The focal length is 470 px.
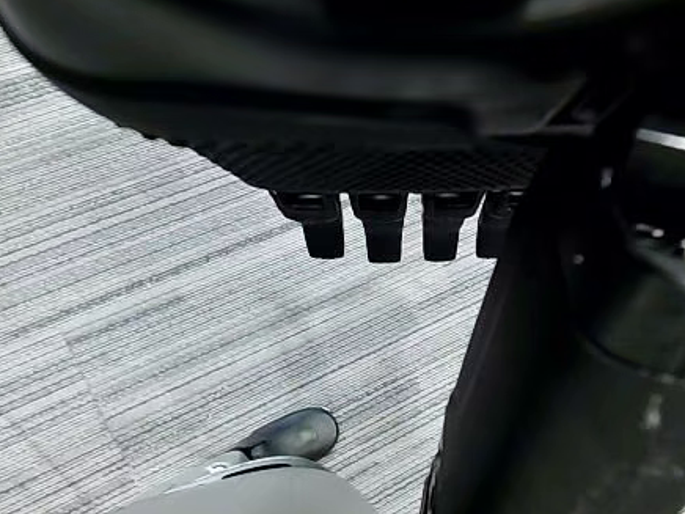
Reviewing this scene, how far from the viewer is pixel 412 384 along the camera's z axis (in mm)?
605

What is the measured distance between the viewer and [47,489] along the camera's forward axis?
559 millimetres

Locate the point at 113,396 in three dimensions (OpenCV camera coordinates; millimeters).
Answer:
(-268, 168, 589)

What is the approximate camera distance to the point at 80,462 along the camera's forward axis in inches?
22.37

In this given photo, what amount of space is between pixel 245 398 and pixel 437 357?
0.250 meters

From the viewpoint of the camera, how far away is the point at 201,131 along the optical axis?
7.1 centimetres

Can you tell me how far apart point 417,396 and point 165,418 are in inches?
12.10

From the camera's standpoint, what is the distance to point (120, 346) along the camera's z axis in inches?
23.84

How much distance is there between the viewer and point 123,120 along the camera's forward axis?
0.070 meters

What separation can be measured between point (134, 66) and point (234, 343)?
0.577m

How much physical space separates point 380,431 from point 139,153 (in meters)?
0.470

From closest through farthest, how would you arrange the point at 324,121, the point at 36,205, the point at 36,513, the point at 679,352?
the point at 679,352 < the point at 324,121 < the point at 36,513 < the point at 36,205

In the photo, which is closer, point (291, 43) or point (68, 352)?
point (291, 43)

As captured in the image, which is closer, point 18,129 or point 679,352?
point 679,352

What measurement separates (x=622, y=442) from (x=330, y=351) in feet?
1.901

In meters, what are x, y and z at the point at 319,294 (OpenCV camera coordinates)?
(-0.029, 0.051, 0.631)

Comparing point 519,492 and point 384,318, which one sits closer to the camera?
point 519,492

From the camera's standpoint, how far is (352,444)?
58.1 centimetres

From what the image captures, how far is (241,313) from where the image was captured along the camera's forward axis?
620 mm

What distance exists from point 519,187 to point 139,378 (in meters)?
0.605

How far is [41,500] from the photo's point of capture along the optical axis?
556 mm

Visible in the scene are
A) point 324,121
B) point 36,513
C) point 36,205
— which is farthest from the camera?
point 36,205

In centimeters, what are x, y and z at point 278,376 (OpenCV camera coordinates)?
(-8.0, 15.1, 60.1)
